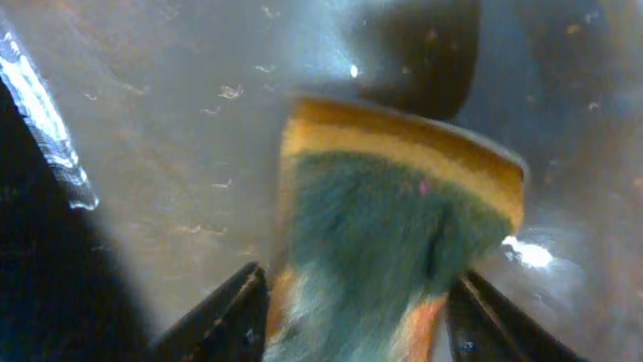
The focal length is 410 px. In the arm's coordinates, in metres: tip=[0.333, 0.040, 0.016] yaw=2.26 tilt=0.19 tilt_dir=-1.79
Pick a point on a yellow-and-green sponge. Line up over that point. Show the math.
Yellow-and-green sponge: at (397, 213)
Where the gripper would land: (363, 242)
Gap right in the picture ≈ 0.010 m
Gap up in the picture ≈ 0.017 m
Picture right, in the arm's axes = (cos(yaw), sin(yaw)) = (cos(2.26), sin(2.26)) = (-0.636, 0.772)
Picture up, in the arm's axes = (-sin(yaw), cos(yaw)) = (-0.772, -0.636)
Move = gap right × picture right + gap up × picture up = 0.010 × (-0.636, 0.772) + 0.017 × (-0.772, -0.636) = (-0.019, -0.003) m
Goal = tip + move = (0.333, 0.040) + (-0.019, -0.003) = (0.314, 0.037) m
Length of the move = √((-0.019)² + (-0.003)²) = 0.019 m
Lined up to begin with (within 0.02 m)? 0.019 < 0.02, so yes
